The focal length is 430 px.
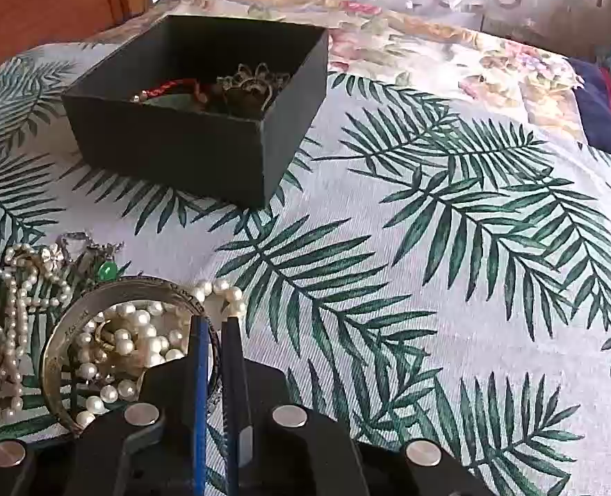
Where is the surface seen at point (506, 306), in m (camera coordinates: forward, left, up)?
(0.195, -0.101, -0.029)

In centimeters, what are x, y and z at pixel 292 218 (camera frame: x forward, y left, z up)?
(22.5, 0.7, 1.5)

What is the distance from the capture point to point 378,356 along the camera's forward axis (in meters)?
0.177

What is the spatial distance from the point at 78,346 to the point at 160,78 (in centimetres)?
21.4

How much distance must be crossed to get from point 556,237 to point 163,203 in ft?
0.760

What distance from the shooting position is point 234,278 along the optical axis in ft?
0.653

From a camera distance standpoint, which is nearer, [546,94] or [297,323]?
[297,323]

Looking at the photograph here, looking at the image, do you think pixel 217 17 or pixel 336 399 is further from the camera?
pixel 217 17

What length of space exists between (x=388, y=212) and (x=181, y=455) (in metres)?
0.182

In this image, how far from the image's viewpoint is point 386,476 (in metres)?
0.075

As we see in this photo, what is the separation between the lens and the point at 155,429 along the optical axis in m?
0.074

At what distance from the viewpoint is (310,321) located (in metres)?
0.187

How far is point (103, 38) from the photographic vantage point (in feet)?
3.097

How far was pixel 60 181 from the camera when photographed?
0.783ft

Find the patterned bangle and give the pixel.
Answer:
(69, 333)

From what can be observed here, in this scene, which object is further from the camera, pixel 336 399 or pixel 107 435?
pixel 336 399

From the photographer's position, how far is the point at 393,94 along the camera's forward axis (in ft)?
1.021

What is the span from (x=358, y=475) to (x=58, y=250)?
0.659 feet
